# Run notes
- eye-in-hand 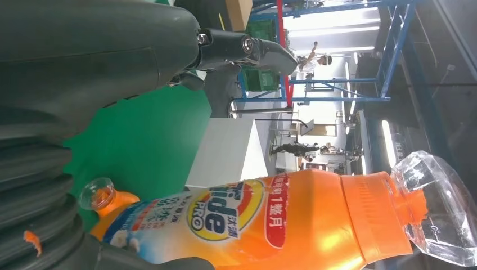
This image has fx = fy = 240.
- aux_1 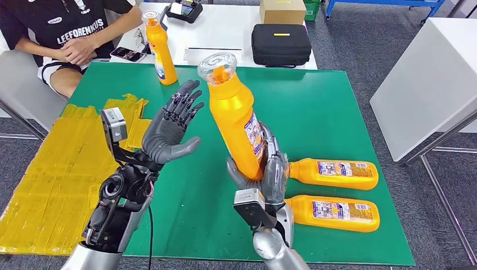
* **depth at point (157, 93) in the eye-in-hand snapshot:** 25.8 inches
